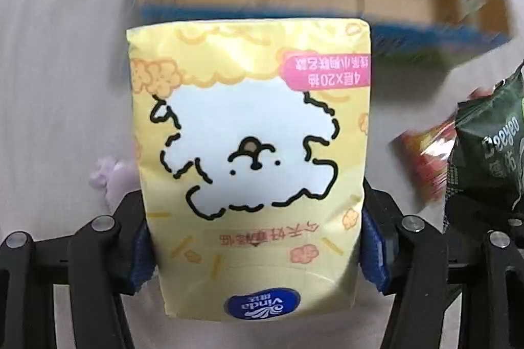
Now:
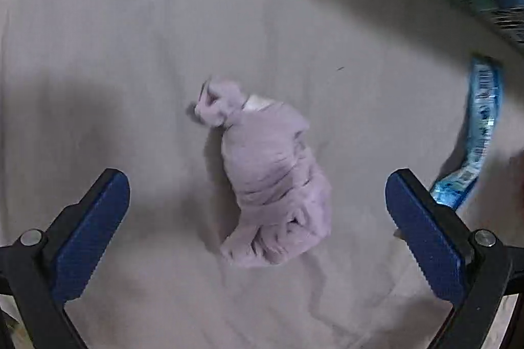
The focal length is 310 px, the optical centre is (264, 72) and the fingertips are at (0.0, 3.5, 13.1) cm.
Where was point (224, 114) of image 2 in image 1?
[104, 176]
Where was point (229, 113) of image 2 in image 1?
[106, 174]
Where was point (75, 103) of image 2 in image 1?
[34, 191]
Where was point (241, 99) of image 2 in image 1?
[112, 164]
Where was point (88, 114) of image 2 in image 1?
[43, 196]
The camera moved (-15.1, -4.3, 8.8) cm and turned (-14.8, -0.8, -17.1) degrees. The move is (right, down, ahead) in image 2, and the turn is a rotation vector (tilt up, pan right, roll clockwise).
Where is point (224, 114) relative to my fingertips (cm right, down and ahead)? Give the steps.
Same point in image 1: (104, 176)
Lens distortion: too large to triangulate
Depth: about 22.2 cm
Right of the camera = (x - centre x) * depth / focal length = (224 - 264) * 22.2 / 310 = -2.9 cm
Down from the camera = (y - centre y) * depth / focal length = (114 - 72) * 22.2 / 310 = 3.0 cm
From the fingertips = (right, down, depth) - fingertips = (-2.9, 3.0, 22.2) - (0.0, 3.5, 13.1) = (-2.9, -0.5, 9.1) cm
Between the fingers? no
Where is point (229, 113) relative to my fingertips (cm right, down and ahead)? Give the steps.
Same point in image 1: (106, 174)
Lens distortion: too large to triangulate
Depth: about 22.0 cm
Right of the camera = (x - centre x) * depth / focal length = (229 - 264) * 22.0 / 310 = -2.5 cm
Down from the camera = (y - centre y) * depth / focal length = (113 - 72) * 22.0 / 310 = 2.9 cm
From the fingertips = (right, down, depth) - fingertips = (-2.5, 2.9, 22.0) - (0.0, 3.5, 13.1) = (-2.5, -0.6, 8.9) cm
Between the fingers? no
